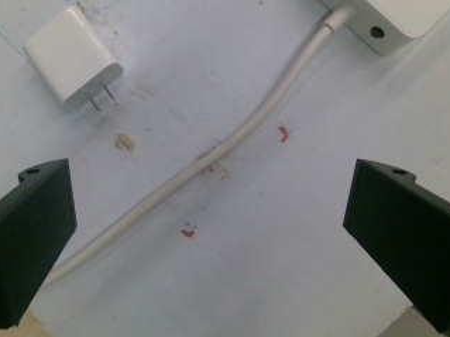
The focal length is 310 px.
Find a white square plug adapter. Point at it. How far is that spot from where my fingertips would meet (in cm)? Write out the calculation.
Where the fingertips would meet: at (208, 189), depth: about 11.4 cm
White square plug adapter: at (75, 62), depth: about 19.8 cm
Forward = object depth - fingertip depth = 19.8 - 11.4 = 8.4 cm
Right of the fingertips: about -7.9 cm
Down from the fingertips: about -7.7 cm
Straight-line distance = sqrt(forward^2 + right^2 + down^2) = sqrt(8.4^2 + (-7.9)^2 + (-7.7)^2) = 13.9 cm
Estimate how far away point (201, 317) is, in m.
0.220
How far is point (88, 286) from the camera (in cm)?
22.7
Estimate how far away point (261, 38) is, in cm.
21.2
